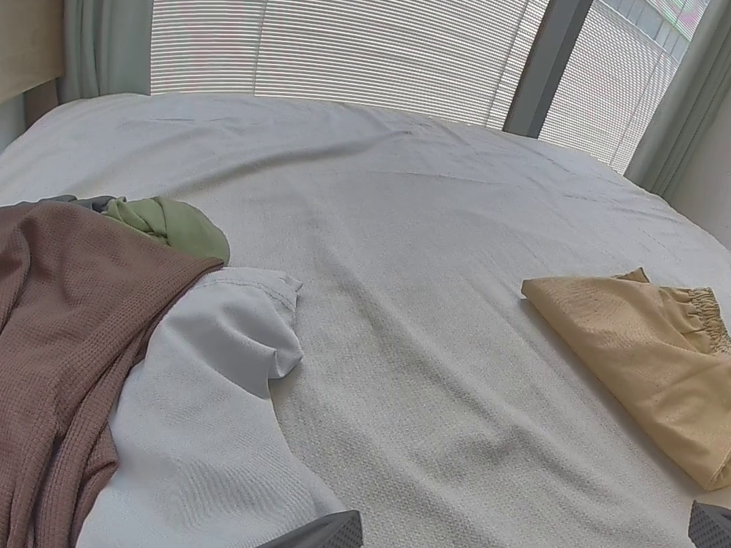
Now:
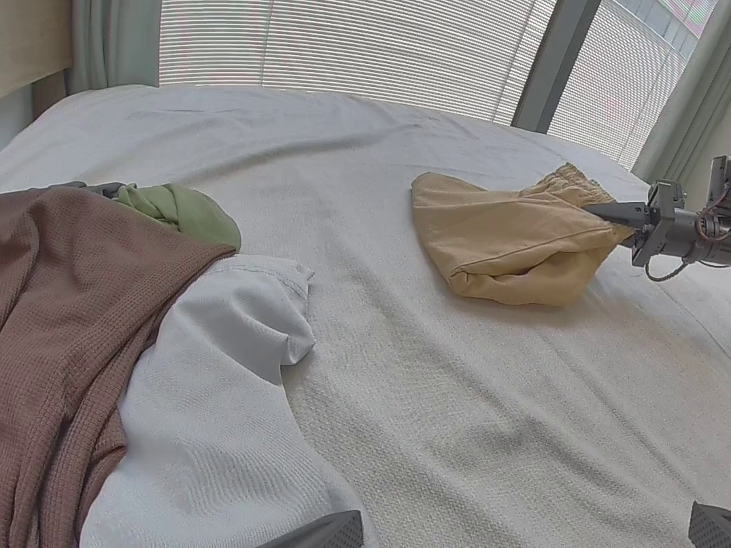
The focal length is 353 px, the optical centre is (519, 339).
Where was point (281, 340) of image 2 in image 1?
[268, 354]
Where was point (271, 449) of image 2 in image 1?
[259, 463]
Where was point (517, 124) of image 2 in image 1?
[509, 128]
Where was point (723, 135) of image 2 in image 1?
[715, 137]
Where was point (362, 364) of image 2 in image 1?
[350, 376]
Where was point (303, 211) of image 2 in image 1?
[292, 221]
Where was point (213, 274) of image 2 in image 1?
[201, 288]
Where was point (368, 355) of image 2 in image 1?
[356, 366]
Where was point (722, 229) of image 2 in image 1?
moved
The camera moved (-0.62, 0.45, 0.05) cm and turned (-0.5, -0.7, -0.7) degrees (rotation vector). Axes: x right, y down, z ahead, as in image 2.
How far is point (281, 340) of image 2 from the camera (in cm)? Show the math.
In image 1: (268, 354)
Lens distortion: too large to triangulate
Depth: about 17.2 cm
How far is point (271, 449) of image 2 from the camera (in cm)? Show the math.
In image 1: (259, 463)
Lens distortion: too large to triangulate
Depth: about 13.1 cm
